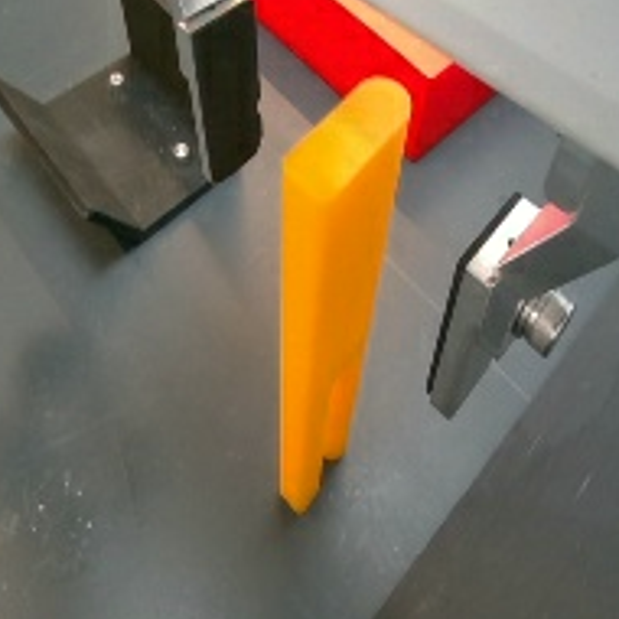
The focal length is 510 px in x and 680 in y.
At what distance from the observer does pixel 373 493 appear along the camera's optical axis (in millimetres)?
241

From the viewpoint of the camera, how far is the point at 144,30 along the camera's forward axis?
351 mm

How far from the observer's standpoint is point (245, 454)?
24.8cm

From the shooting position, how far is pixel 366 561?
22.6cm

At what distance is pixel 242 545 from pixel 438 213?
19.9 cm

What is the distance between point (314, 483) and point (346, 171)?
133 mm

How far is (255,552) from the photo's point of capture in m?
0.226

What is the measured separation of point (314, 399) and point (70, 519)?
134 millimetres

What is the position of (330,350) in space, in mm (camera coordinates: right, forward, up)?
(7, 163, -10)

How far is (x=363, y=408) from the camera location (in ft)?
0.861

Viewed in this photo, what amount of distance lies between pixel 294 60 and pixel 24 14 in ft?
0.715

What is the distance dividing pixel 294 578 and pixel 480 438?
109 millimetres

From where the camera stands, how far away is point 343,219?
4.99 inches

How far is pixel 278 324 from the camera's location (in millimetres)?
285

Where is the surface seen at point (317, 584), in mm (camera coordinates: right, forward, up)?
(4, 220, -92)

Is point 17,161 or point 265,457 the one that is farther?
point 17,161

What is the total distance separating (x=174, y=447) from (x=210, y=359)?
41 mm

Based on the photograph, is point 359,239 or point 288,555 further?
point 288,555

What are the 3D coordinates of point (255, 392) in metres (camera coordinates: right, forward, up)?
(-0.028, 0.264, -0.033)

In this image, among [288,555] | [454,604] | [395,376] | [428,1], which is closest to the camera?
[428,1]

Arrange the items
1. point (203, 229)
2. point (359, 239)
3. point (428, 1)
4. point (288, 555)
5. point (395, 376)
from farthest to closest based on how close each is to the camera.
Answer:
point (203, 229) > point (395, 376) > point (288, 555) > point (359, 239) > point (428, 1)

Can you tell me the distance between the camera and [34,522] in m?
0.227

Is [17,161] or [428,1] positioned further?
[17,161]
